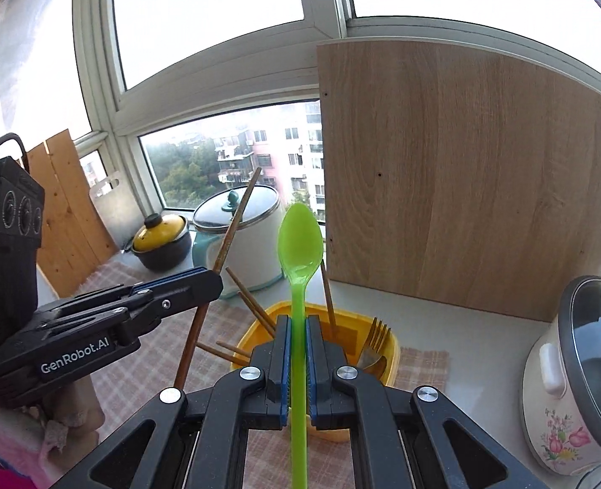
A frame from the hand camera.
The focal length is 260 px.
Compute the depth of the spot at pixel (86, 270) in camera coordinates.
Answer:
0.602 meters.
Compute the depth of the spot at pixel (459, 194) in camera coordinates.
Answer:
0.317 meters.
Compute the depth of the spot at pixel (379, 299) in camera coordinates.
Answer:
0.434 meters.
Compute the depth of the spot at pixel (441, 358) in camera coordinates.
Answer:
0.311 meters.
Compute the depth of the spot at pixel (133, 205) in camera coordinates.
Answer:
0.742 meters.
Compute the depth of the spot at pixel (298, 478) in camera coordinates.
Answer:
0.085 meters.
